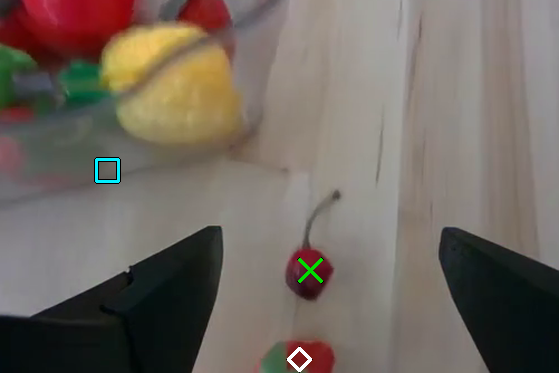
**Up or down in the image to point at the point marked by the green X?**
down

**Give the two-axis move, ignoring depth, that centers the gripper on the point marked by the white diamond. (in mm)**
10 to the left, then 61 down

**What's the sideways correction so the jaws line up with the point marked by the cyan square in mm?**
102 to the left

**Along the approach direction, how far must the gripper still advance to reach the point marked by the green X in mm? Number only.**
34

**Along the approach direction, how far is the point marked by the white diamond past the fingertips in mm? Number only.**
14

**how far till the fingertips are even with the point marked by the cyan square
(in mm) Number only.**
66

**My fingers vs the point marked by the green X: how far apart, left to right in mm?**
6 to the left

